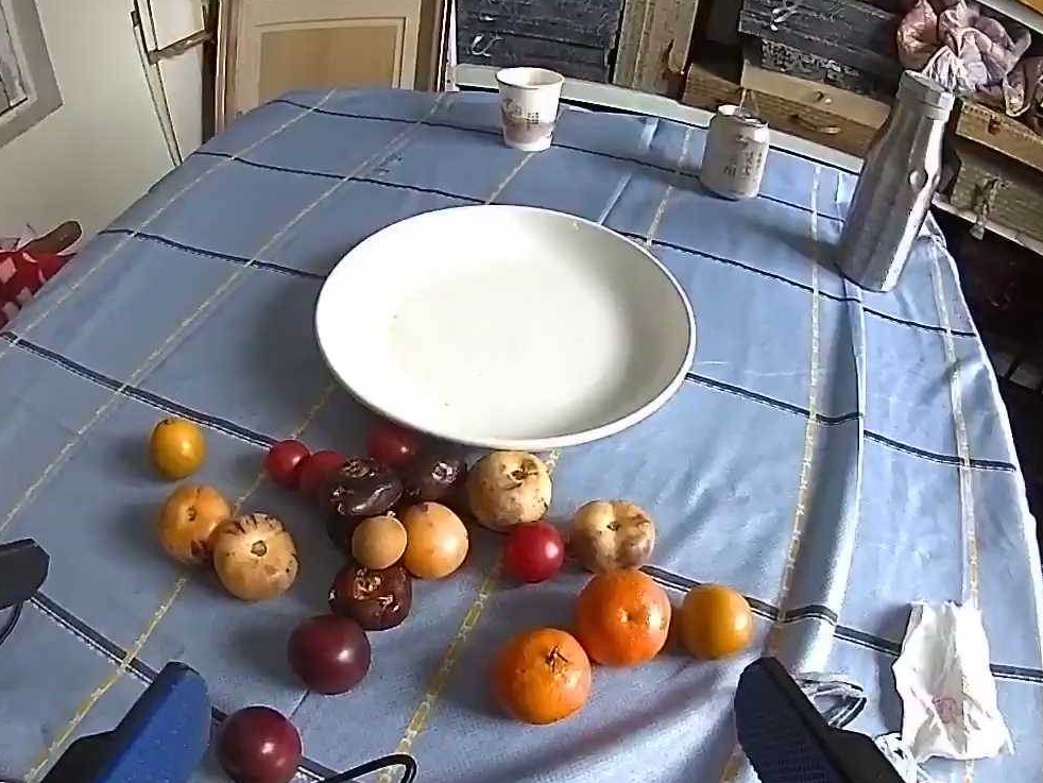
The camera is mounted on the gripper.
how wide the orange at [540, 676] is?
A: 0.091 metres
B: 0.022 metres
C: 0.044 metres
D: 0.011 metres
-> C: 0.044 metres
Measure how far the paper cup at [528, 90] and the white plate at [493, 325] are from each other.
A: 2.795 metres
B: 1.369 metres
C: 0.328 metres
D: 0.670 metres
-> C: 0.328 metres
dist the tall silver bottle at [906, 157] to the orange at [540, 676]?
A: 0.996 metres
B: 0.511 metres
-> B: 0.511 metres
